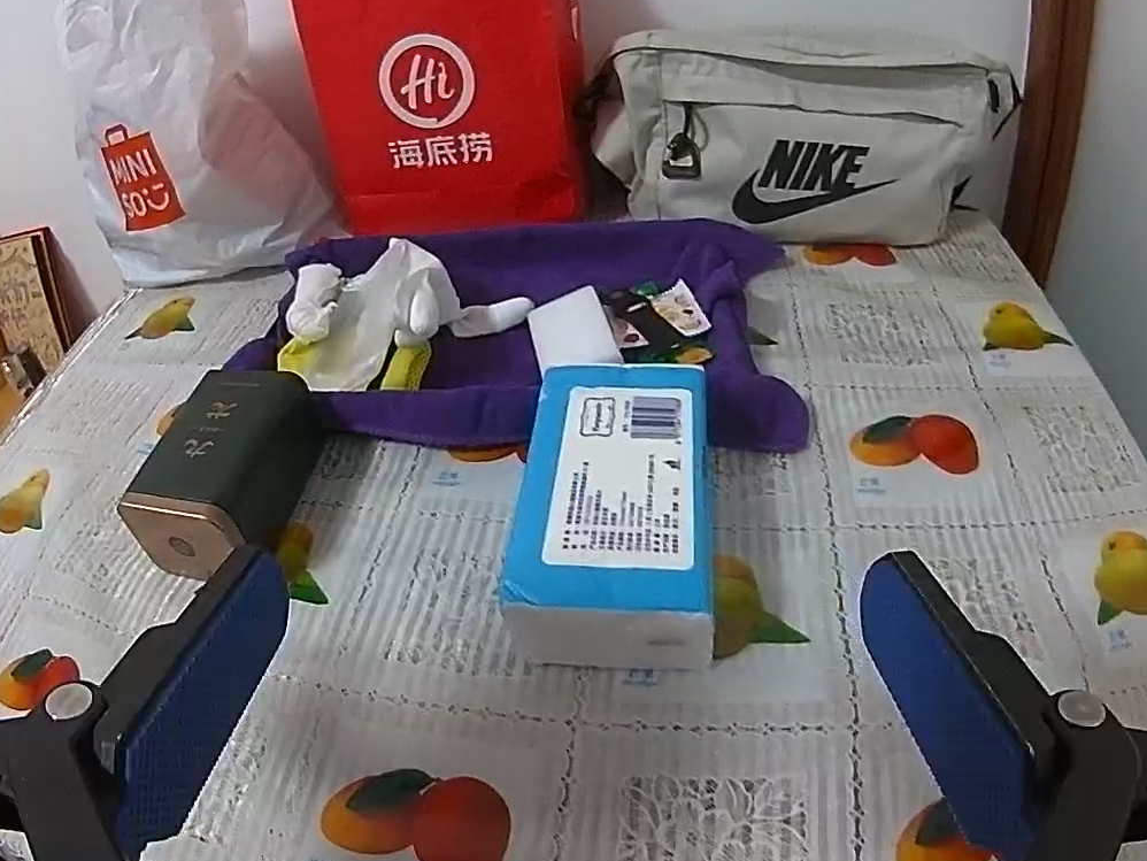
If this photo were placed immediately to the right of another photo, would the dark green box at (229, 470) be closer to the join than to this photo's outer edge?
yes
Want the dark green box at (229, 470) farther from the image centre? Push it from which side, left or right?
right
